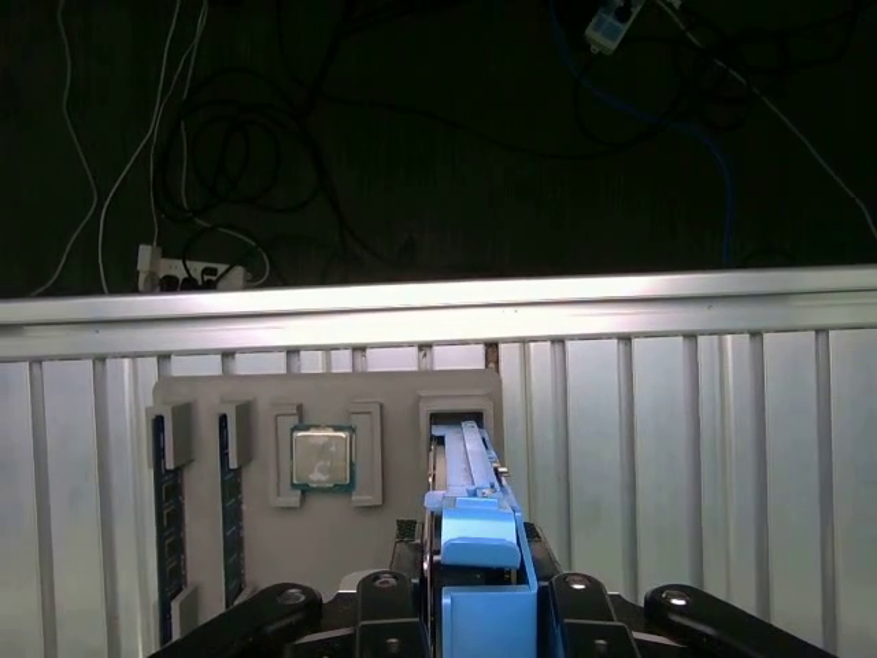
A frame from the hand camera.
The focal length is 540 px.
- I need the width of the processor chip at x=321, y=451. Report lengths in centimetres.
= 3.5
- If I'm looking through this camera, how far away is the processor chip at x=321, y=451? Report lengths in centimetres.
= 30.8
